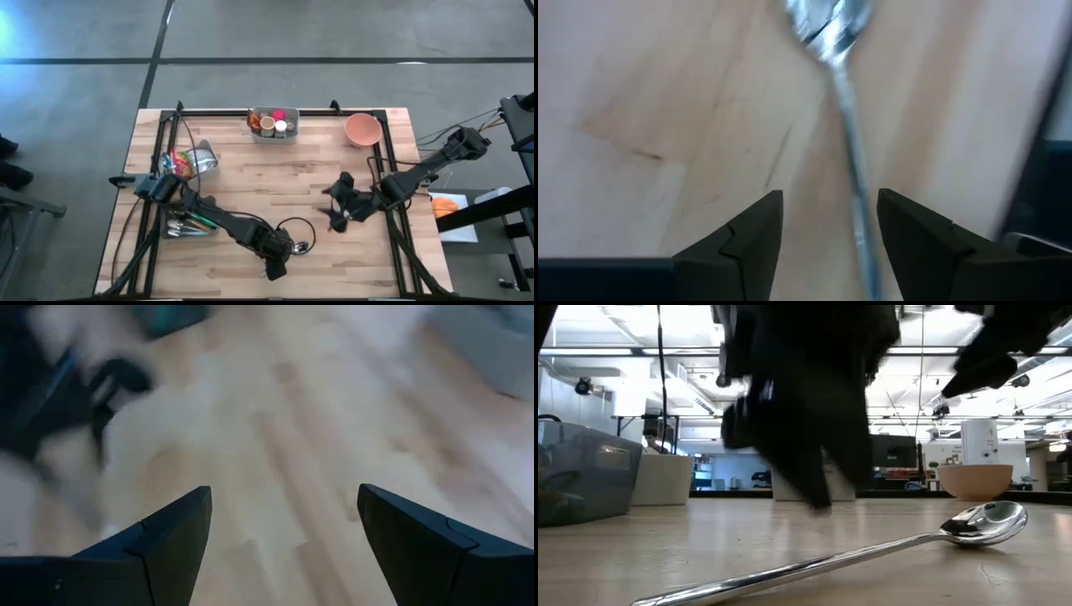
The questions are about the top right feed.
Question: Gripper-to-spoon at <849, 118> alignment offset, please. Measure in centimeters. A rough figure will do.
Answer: 1 centimeter to the right, 3 centimeters up.

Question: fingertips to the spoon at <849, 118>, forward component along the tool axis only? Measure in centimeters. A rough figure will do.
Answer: Roughly 3 centimeters.

